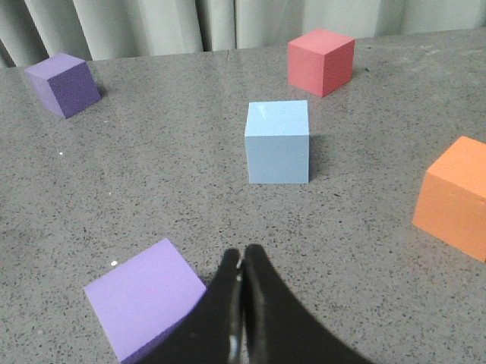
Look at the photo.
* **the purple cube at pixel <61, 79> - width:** 8 cm
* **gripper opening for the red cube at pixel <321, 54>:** 8 cm
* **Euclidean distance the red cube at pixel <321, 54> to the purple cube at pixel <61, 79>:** 33 cm
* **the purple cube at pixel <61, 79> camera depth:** 49 cm
